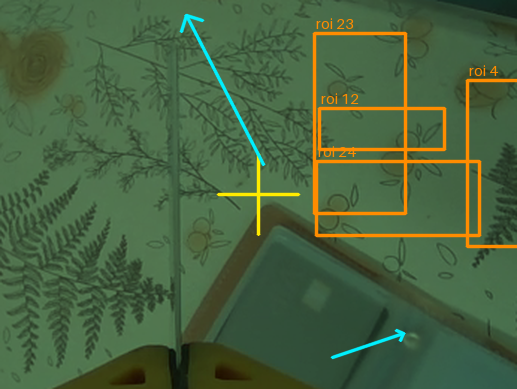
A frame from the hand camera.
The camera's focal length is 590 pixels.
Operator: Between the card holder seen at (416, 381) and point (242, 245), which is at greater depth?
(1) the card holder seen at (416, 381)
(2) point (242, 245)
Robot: (2)
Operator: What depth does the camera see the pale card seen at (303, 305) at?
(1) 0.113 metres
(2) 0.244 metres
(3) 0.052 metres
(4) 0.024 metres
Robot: (2)
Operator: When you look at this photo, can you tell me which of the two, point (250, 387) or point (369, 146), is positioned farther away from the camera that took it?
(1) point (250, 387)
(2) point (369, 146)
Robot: (2)
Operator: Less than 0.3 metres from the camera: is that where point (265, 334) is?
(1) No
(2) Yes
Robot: (2)
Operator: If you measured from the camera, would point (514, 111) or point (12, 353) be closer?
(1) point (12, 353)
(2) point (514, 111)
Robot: (2)
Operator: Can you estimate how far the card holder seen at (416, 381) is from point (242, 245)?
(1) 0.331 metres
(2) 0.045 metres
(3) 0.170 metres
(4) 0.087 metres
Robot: (4)
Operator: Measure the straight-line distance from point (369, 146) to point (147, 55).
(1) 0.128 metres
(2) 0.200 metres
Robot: (1)
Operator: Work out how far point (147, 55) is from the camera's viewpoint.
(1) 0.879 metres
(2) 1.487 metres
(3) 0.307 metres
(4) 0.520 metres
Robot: (3)
